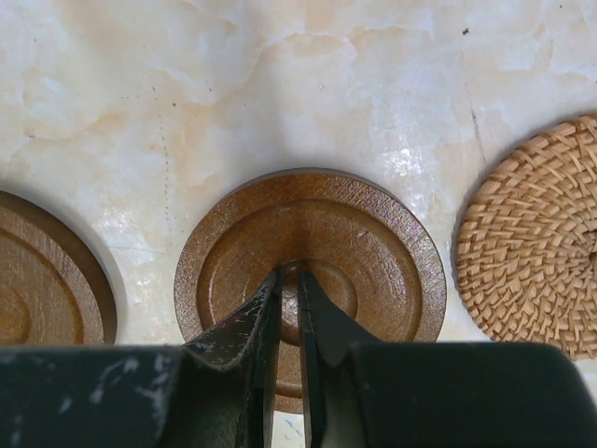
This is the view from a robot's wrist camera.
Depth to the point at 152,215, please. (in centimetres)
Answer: 14.8 cm
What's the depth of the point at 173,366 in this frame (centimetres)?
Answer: 3.3 cm
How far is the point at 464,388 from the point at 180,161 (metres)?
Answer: 0.131 m
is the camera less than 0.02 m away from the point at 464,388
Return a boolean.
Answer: false
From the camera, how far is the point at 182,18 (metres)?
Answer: 0.126 m
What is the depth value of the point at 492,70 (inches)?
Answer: 5.1 in
